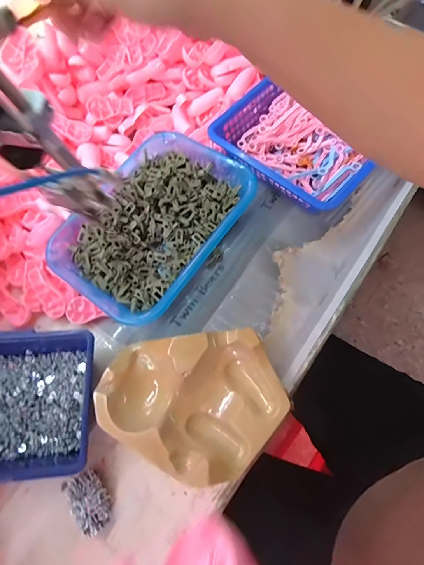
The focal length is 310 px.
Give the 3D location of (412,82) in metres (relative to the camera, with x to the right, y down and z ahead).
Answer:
(0.132, -0.131, 0.204)

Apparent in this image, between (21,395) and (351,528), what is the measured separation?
41.1 centimetres

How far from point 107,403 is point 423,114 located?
0.367m

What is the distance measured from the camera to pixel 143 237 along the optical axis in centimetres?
43.2

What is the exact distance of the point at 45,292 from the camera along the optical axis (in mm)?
404

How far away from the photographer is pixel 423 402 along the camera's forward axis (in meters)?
0.479

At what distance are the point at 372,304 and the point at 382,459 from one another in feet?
2.315

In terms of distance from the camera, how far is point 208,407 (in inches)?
13.66

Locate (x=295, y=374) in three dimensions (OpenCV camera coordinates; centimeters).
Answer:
(9.8, 10.7, 36.4)

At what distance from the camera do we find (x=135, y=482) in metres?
0.341

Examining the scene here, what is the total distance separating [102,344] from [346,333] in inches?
34.79

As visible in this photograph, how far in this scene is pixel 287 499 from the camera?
44.7 centimetres

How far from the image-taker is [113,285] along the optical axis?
1.265ft

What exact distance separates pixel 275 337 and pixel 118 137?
0.392m

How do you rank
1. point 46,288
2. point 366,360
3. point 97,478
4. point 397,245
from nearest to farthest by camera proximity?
point 97,478
point 46,288
point 366,360
point 397,245

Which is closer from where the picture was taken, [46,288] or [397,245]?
[46,288]

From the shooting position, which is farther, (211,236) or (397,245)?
(397,245)

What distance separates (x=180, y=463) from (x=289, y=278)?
0.250 m

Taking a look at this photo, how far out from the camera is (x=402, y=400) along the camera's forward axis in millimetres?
493

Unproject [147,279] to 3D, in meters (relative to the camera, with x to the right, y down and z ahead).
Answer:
(-0.085, -0.004, 0.412)

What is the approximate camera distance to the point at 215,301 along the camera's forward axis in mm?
413

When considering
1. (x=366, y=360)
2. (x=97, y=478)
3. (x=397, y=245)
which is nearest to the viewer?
(x=97, y=478)

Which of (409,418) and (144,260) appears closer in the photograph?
(144,260)
